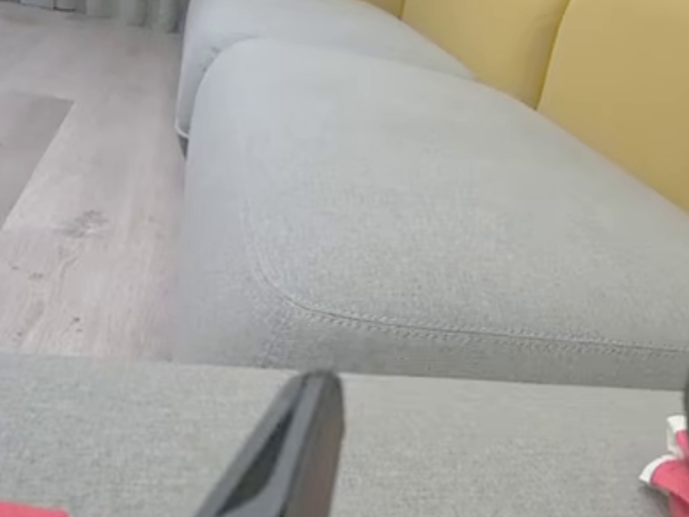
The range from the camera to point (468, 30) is 6.6 ft.
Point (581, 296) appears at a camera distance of 2.1 ft.
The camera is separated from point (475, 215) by 2.4 ft.
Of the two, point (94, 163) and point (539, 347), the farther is point (94, 163).
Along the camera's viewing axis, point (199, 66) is 5.7 ft out.
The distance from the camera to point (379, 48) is 5.6 ft.
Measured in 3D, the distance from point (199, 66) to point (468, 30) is 2.1 ft.
